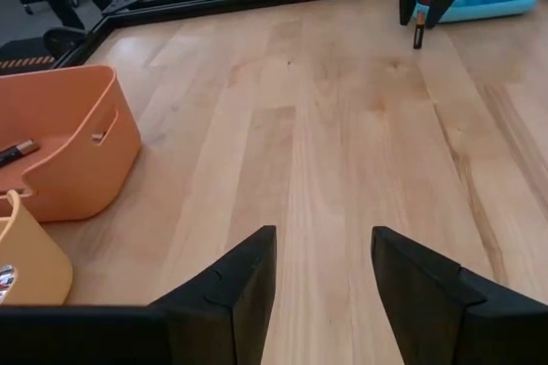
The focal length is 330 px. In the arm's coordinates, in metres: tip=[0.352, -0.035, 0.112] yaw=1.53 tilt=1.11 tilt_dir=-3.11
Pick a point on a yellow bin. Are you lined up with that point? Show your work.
Yellow bin: at (12, 242)
Spot straight below the gripper: (343, 353)
Error right in the picture ≈ -0.195 m
Error up in the picture ≈ 0.049 m
Picture right, in the arm's axes = (cos(yaw), sin(yaw)) = (cos(1.53), sin(1.53)) = (0.041, 0.999)
Picture up, in the arm's axes = (-sin(yaw), cos(yaw)) = (-0.999, 0.041)
Move = error right * picture right + error up * picture up = -0.195 * (0.041, 0.999) + 0.049 * (-0.999, 0.041) = (-0.057, -0.193) m
Target = tip + move = (0.352, -0.035) + (-0.057, -0.193) = (0.295, -0.228) m
Length of the move = sqrt((-0.057)^2 + (-0.193)^2) = 0.201 m
Lined up (within 0.02 m)? 0.201 >= 0.02, so no
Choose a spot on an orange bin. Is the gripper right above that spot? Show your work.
Orange bin: at (59, 106)
Spot straight below the gripper: (343, 353)
Error right in the picture ≈ -0.276 m
Error up in the picture ≈ 0.235 m
Picture right, in the arm's axes = (cos(yaw), sin(yaw)) = (cos(1.53), sin(1.53)) = (0.041, 0.999)
Picture up, in the arm's axes = (-sin(yaw), cos(yaw)) = (-0.999, 0.041)
Move = error right * picture right + error up * picture up = -0.276 * (0.041, 0.999) + 0.235 * (-0.999, 0.041) = (-0.246, -0.266) m
Target = tip + move = (0.352, -0.035) + (-0.246, -0.266) = (0.106, -0.301) m
Length of the move = sqrt((-0.246)^2 + (-0.266)^2) = 0.362 m
Lined up (within 0.02 m)? 0.362 >= 0.02, so no
